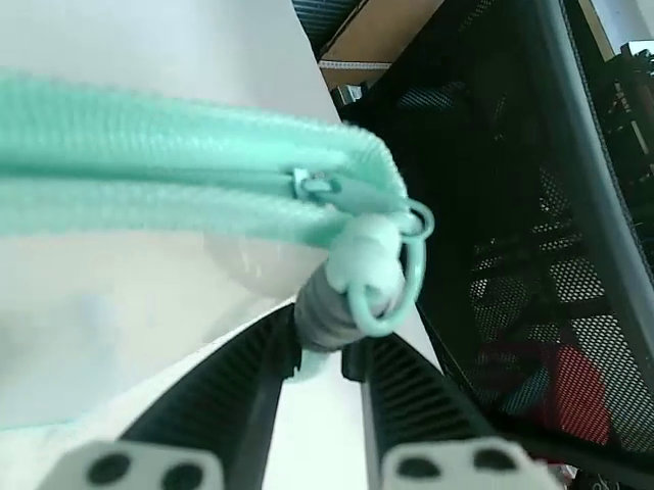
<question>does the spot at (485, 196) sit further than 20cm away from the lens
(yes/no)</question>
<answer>yes</answer>
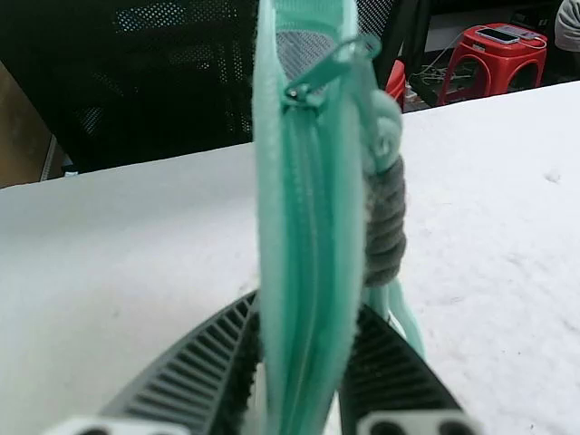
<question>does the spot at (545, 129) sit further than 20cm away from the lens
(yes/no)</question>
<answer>yes</answer>
